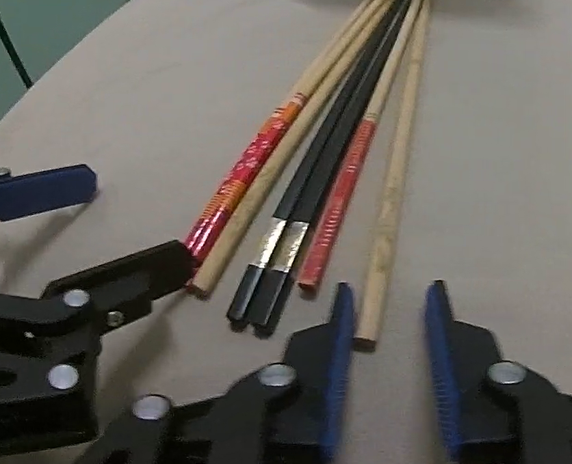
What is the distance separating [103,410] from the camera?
0.124m

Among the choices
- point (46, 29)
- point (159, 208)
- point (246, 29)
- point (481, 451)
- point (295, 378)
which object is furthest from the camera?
point (46, 29)

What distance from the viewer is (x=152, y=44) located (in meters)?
0.274

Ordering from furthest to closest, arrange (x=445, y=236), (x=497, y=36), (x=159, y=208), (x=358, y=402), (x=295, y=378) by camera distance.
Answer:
(x=497, y=36) → (x=159, y=208) → (x=445, y=236) → (x=358, y=402) → (x=295, y=378)

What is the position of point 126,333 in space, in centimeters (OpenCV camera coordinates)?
(-5.8, 3.6, 13.9)

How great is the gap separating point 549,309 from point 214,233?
0.373 feet

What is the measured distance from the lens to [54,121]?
0.245 metres

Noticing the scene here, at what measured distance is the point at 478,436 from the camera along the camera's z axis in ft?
0.208

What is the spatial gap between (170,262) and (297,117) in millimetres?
87

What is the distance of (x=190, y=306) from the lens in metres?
0.139

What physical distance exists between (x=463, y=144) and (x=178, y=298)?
12.2 cm

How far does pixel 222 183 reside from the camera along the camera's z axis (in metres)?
0.170

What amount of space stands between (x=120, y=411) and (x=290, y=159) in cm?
11.5

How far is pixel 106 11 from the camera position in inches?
46.61

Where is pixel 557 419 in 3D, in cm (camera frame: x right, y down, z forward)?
(4.5, 3.6, 5.8)

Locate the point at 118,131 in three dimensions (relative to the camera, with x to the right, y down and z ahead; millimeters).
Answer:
(-95, -51, 213)

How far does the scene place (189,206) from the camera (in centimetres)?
16.6

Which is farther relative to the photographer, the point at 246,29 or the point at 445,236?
the point at 246,29

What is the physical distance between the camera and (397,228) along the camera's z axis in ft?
0.448

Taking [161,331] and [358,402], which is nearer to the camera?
[358,402]

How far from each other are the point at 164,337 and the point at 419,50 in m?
0.177

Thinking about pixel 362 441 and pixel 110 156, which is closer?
pixel 362 441

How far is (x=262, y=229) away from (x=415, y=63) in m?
0.112
